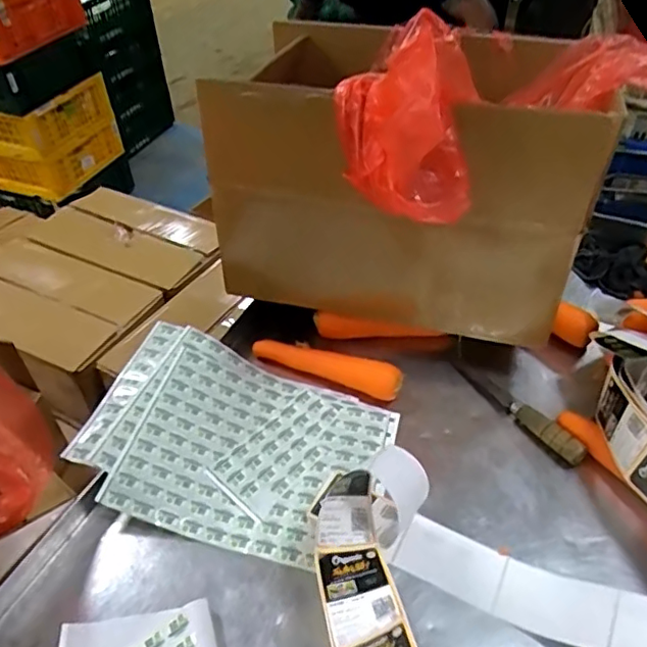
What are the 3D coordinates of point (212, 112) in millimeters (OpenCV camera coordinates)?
(-119, -226, 628)

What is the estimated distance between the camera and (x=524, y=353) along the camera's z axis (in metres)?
0.77

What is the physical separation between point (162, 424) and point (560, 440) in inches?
17.72

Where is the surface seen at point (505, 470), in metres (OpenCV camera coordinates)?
(0.207, 0.168, 0.665)

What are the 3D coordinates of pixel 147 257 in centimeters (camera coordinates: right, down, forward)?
(-35.7, -13.3, 118.5)

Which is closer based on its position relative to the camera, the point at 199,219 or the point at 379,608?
the point at 379,608

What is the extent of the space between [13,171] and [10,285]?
0.77 m

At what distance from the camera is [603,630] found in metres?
0.51

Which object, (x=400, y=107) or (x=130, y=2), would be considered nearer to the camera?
(x=400, y=107)

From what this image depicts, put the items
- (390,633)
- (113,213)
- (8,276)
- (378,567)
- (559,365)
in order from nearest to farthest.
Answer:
(390,633) < (378,567) < (559,365) < (8,276) < (113,213)

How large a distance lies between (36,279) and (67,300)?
73 mm

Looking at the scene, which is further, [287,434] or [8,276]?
[8,276]

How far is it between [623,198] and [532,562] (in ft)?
3.03

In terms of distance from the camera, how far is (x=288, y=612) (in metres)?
0.56

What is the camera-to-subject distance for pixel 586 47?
2.251 feet

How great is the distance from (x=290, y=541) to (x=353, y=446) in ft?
0.44

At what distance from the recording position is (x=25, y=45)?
150.4 centimetres

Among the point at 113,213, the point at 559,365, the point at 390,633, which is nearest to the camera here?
the point at 390,633

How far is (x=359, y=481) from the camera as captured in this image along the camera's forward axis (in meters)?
0.58

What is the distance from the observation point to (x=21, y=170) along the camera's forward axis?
5.620 ft

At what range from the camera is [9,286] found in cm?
111.1

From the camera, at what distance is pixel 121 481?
2.028ft

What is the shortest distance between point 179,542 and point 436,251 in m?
0.56
